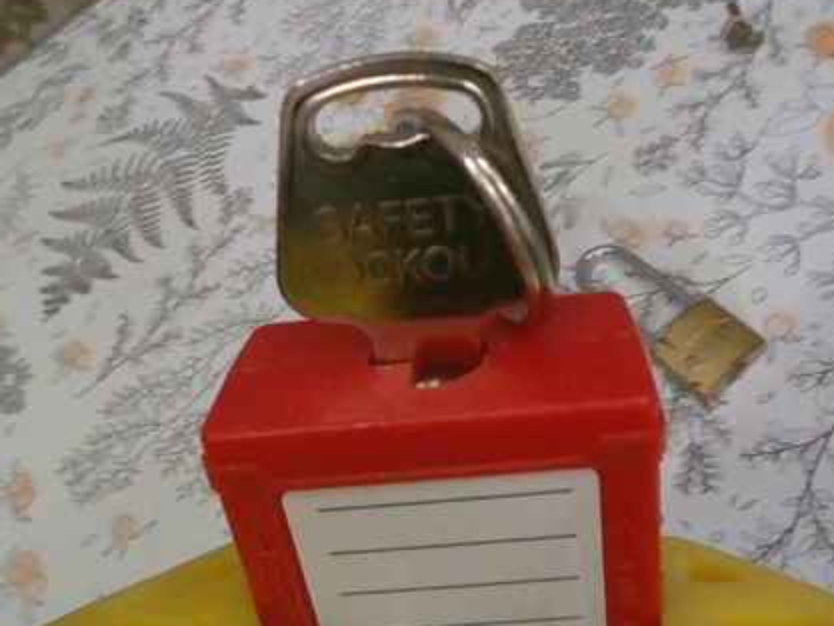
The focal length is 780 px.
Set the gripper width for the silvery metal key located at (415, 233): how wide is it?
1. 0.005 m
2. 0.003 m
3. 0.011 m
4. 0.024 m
4
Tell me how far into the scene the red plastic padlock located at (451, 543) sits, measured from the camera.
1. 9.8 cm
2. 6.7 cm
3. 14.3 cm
2
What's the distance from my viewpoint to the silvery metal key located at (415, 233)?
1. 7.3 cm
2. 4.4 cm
1
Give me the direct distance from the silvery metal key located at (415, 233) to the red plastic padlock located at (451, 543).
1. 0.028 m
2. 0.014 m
1
